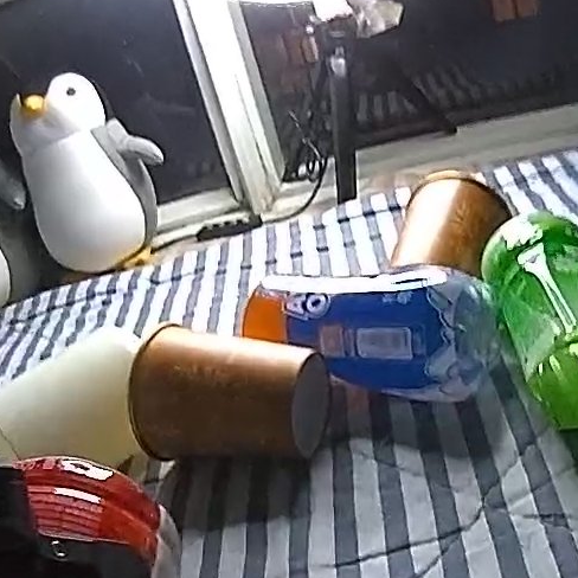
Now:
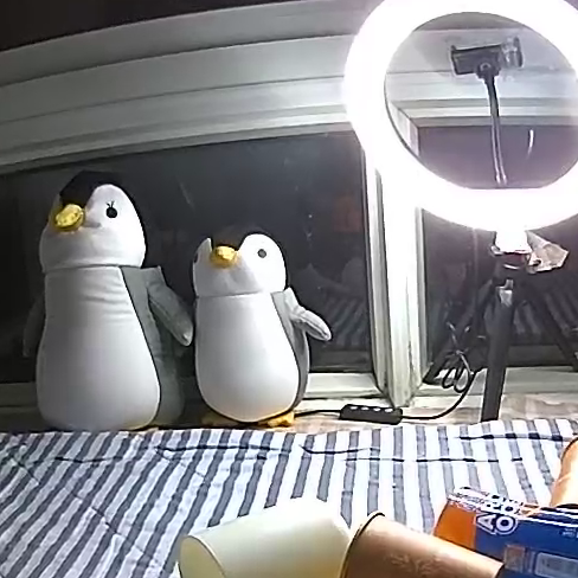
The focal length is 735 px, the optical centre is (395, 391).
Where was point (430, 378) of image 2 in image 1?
[289, 176]
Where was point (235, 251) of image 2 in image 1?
[42, 98]
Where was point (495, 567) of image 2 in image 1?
[301, 357]
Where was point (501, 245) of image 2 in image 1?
[321, 14]
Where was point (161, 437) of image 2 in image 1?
[14, 311]
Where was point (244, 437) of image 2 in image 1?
[91, 286]
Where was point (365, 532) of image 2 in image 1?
[149, 348]
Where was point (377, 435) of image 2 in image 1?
[225, 247]
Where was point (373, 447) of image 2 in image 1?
[221, 260]
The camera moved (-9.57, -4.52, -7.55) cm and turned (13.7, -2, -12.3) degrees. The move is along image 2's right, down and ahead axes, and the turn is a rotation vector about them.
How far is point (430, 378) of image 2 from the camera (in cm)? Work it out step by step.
Same point in image 1: (289, 176)
Lens distortion: too large to triangulate
Depth ≈ 87.3 cm
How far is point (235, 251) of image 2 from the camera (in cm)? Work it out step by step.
Same point in image 1: (42, 98)
Lens distortion: too large to triangulate
Depth ≈ 74.2 cm
